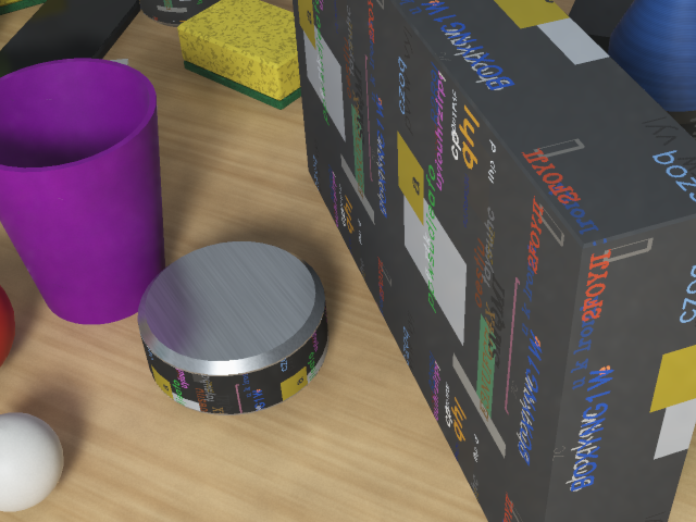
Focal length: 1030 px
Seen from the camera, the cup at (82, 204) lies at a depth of 44.4cm.
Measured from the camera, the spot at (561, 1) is 71.8cm away.
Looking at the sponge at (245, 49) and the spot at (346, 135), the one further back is the sponge at (245, 49).
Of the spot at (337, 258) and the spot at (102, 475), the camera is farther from the spot at (337, 258).
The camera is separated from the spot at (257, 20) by 65.5cm.
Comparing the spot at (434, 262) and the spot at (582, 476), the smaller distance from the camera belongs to the spot at (582, 476).
